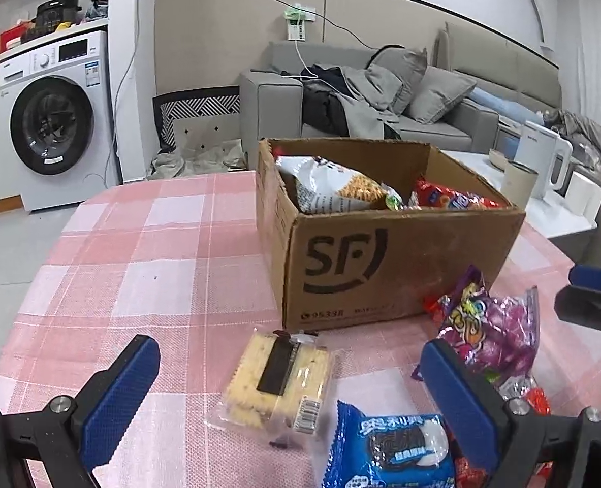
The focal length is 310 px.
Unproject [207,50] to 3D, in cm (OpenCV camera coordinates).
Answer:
(-71.8, -152.0, 202.8)

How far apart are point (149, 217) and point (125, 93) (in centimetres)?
154.1

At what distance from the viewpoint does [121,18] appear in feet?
3.983

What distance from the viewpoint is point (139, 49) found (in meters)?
1.488

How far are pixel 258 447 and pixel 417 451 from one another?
0.118m

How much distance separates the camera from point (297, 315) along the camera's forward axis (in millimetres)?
281

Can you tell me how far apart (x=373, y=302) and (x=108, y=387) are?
0.839ft

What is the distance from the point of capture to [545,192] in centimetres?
102.8

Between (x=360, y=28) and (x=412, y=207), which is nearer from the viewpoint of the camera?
(x=412, y=207)

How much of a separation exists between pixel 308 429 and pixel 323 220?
0.156 meters

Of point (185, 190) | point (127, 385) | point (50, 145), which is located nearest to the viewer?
point (127, 385)

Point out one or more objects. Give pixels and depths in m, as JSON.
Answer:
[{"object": "red snack bag", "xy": [451, 196], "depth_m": 0.311}, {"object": "purple candy bag", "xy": [492, 330], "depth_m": 0.202}, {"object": "noodle bag", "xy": [334, 183], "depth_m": 0.275}, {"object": "open cardboard SF box", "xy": [400, 259], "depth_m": 0.268}, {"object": "blue Oreo pack", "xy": [387, 457], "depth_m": 0.163}, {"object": "sofa", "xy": [434, 133], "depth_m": 1.837}]

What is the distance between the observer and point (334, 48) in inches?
83.15

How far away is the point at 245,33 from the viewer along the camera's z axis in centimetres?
202.6

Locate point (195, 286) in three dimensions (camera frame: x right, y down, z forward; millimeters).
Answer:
(-121, 50, 348)

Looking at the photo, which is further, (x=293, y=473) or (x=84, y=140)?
(x=84, y=140)

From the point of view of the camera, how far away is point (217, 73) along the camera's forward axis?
7.087 feet

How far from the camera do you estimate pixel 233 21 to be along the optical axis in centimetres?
194.1
